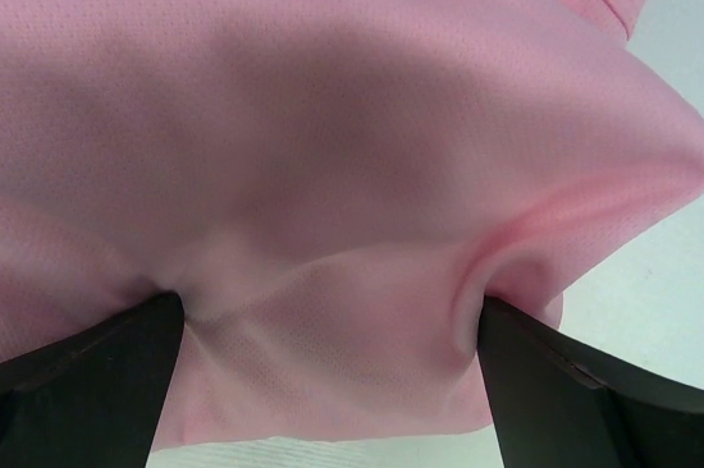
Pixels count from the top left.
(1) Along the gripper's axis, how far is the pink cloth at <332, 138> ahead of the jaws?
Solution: 0.2 inches
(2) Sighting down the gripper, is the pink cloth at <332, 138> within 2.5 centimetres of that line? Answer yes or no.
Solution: No
